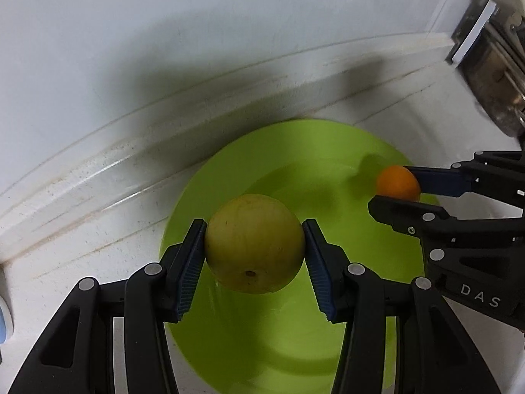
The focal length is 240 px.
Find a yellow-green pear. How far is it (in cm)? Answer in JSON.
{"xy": [254, 243], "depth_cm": 9.2}
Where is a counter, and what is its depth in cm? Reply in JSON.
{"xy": [76, 272], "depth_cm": 13.4}
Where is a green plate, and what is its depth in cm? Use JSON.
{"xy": [256, 356], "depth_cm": 11.3}
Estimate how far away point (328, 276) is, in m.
0.075
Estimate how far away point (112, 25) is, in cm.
7.6
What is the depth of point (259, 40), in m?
0.131
